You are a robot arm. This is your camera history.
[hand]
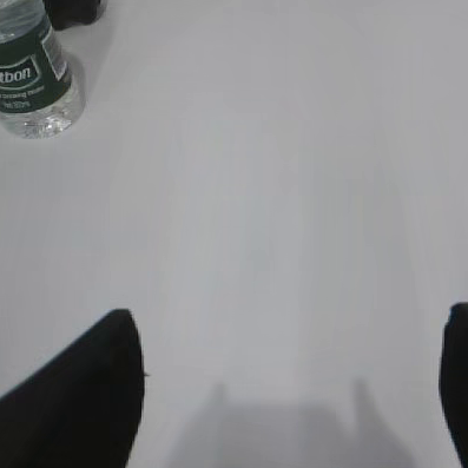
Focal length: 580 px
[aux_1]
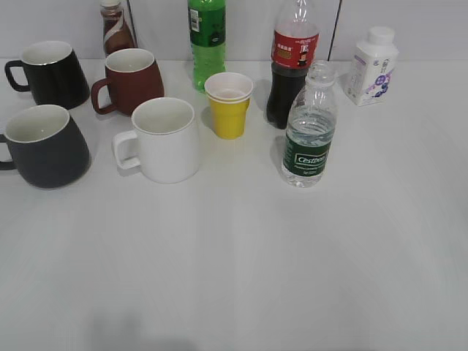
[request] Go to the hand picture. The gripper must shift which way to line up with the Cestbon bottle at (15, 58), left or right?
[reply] Left.
